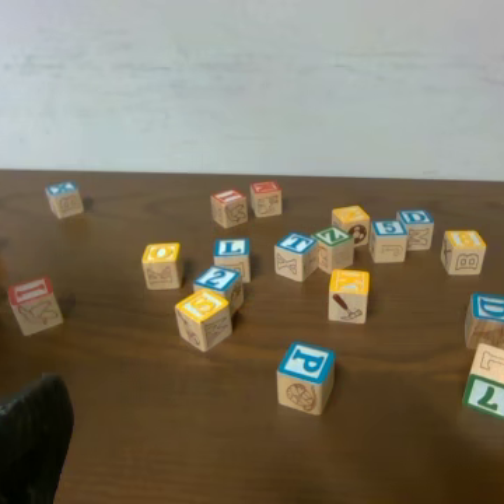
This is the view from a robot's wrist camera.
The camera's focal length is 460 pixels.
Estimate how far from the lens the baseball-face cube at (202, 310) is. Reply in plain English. Somewhere near 33.2 cm.
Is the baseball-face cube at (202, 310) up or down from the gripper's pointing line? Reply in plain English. Move down.
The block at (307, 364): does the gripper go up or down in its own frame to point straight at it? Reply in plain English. In the end effector's frame, the vertical direction toward the block at (307, 364) is down.
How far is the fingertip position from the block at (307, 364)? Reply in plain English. Around 19.4 cm to the block at (307, 364).
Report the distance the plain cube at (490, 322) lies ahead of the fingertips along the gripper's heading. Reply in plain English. 19.8 cm.
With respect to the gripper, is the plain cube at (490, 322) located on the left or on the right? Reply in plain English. Right.
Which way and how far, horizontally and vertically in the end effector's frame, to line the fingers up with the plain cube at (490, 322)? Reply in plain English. It's 13.6 cm to the right and 10.8 cm down.
